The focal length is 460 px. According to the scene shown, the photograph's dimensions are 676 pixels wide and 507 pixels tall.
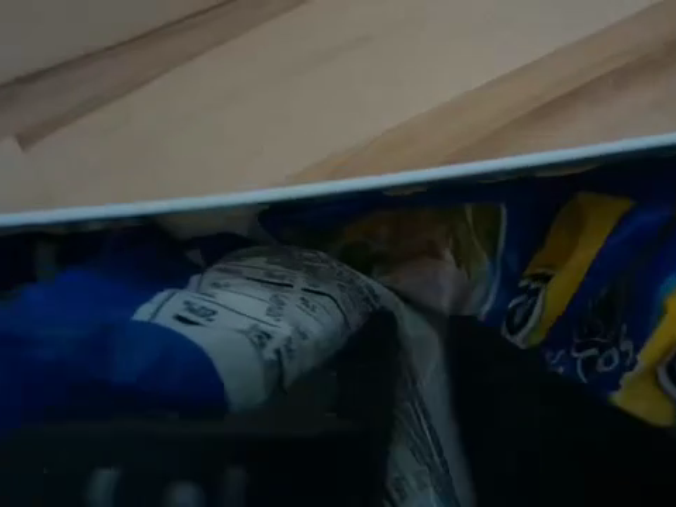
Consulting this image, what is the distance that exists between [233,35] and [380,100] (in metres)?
0.046

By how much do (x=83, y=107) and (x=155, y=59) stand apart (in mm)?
25

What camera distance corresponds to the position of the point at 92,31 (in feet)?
0.449

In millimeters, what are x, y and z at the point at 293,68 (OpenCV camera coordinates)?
(-13, -55, 137)

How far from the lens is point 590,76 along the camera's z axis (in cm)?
13.5

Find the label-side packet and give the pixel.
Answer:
(414, 402)

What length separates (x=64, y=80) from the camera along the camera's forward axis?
0.139 m

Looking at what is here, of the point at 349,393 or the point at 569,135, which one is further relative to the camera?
the point at 569,135

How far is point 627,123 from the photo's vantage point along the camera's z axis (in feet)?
0.448

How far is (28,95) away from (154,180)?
0.135 feet

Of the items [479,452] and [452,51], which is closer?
[479,452]

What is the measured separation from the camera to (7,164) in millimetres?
144

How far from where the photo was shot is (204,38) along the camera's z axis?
0.136m

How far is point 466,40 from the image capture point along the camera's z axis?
134mm

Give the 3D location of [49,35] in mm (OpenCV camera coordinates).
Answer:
(-81, -61, 137)

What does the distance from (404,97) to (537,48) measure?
0.044m

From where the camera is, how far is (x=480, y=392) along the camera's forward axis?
8.1cm

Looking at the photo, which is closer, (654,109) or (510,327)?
(510,327)
